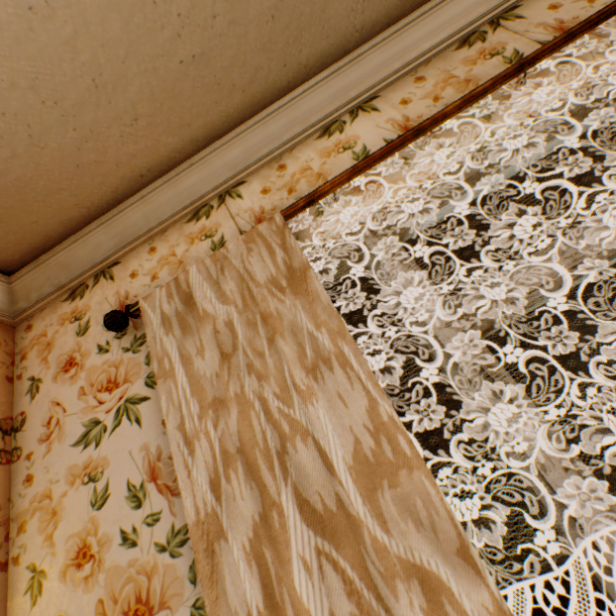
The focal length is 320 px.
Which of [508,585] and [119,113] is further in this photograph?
[508,585]

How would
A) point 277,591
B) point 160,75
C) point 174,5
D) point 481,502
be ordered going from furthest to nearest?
1. point 481,502
2. point 160,75
3. point 174,5
4. point 277,591

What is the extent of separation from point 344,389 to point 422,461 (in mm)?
284

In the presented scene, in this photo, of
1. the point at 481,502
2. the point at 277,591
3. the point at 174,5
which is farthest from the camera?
the point at 481,502

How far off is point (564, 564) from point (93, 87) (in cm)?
1637

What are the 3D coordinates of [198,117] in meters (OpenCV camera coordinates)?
(-0.54, -0.95, 1.56)

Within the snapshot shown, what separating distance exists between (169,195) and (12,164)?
64cm

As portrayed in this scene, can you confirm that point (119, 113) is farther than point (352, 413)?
Yes

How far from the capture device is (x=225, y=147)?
65.6 inches

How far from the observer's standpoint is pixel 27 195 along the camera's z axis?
1.52 meters

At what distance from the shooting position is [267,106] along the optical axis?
5.46 feet

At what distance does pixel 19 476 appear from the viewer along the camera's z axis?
1387mm

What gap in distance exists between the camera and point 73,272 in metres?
1.75

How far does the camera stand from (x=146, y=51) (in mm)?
1291

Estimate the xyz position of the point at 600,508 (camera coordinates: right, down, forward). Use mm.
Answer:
(774, 529, 839)

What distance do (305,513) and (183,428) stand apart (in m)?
0.50

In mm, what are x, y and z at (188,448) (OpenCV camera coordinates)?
(-405, 476, 1086)

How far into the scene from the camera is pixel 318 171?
154 centimetres

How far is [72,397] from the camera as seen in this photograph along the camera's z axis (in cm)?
147

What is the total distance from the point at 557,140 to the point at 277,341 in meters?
1.45

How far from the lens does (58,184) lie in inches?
60.5

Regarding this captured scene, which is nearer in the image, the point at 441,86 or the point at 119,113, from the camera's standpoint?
the point at 119,113

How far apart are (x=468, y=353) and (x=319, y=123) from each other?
4.32ft
